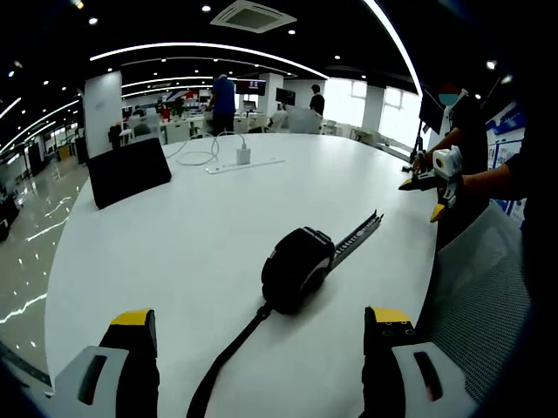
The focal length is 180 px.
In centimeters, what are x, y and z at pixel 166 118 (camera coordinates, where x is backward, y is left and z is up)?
(-299.6, 209.9, 208.9)

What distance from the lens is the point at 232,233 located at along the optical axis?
29.9cm

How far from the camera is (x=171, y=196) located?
1.276 feet

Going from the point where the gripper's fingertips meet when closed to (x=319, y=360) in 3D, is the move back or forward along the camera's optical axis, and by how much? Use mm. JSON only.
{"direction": "forward", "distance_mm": 28}

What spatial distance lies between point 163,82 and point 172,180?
22.142 ft

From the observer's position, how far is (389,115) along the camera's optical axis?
3.806 m

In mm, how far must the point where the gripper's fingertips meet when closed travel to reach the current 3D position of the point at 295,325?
89

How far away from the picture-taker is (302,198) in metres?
0.425

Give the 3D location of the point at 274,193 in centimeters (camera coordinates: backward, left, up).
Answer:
(-43.0, -1.5, 6.1)

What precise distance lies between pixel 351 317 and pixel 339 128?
6188mm

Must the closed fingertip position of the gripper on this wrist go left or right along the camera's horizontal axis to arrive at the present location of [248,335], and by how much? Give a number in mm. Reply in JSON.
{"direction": "left", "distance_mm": 23}

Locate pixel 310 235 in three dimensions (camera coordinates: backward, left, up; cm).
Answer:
(-17.6, -4.2, -1.5)

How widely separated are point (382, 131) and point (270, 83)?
4048 mm

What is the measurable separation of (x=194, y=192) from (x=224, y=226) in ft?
0.510

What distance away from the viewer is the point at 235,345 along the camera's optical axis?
0.154m

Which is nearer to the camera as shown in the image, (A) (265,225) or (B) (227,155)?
(A) (265,225)

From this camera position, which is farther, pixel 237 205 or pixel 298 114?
pixel 298 114

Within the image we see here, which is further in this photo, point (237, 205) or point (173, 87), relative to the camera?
point (173, 87)

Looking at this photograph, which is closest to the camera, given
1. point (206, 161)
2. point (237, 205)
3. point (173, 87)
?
point (237, 205)

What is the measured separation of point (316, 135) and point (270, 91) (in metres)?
5.462

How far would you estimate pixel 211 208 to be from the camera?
356 mm

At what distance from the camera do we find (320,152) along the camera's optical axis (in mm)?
856

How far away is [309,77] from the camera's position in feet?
16.700

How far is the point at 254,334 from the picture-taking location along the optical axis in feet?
0.545

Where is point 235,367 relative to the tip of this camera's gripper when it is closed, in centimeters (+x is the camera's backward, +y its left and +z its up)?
(-1.8, 3.4, -8.3)

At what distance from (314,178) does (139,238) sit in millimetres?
485

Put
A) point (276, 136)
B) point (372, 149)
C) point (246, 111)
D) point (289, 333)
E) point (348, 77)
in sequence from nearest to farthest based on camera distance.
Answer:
point (289, 333)
point (276, 136)
point (372, 149)
point (246, 111)
point (348, 77)
